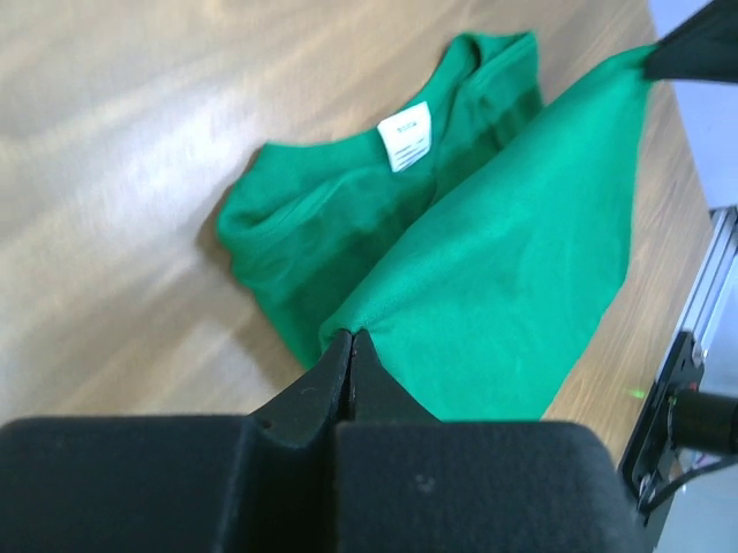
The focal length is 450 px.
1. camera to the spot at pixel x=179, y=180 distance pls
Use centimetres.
19.0cm
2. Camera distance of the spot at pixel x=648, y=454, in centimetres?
44.7cm
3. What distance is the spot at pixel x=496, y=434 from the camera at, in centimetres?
3.3cm
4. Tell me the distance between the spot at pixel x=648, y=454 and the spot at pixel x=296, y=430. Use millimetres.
497mm
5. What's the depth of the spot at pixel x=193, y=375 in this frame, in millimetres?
193mm
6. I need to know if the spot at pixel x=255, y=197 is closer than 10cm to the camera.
no
